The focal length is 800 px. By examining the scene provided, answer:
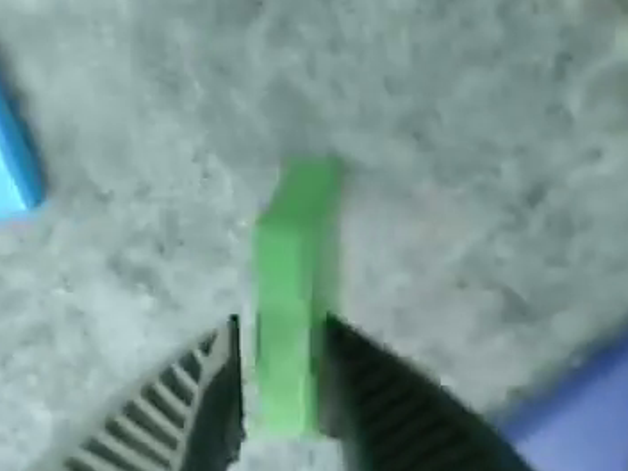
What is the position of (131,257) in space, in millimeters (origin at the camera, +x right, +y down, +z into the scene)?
(-35, 4, 154)

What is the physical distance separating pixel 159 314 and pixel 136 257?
13 millimetres

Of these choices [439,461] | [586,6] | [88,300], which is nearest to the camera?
[439,461]

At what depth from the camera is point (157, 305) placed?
6.19 inches

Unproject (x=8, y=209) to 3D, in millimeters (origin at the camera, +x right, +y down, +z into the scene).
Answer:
(-54, -5, 144)

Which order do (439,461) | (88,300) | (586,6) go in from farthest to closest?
1. (88,300)
2. (586,6)
3. (439,461)

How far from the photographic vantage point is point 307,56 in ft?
0.453

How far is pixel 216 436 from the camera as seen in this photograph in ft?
0.362

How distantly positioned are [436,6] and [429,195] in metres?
0.033

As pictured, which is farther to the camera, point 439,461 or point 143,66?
point 143,66

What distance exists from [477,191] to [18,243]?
86mm

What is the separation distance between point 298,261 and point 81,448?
0.130 ft

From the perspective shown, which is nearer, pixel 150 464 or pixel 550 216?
pixel 150 464

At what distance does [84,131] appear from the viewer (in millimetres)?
144

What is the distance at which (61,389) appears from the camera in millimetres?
165

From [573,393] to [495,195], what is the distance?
0.144 ft

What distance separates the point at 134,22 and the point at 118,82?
0.036 feet

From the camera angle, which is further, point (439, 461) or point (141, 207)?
point (141, 207)

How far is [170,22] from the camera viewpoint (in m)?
0.137

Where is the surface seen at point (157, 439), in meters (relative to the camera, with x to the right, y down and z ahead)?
(-0.019, 0.025, 0.099)

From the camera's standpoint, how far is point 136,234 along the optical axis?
0.152 m

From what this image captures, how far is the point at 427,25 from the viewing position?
0.136m

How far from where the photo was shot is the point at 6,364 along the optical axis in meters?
0.163
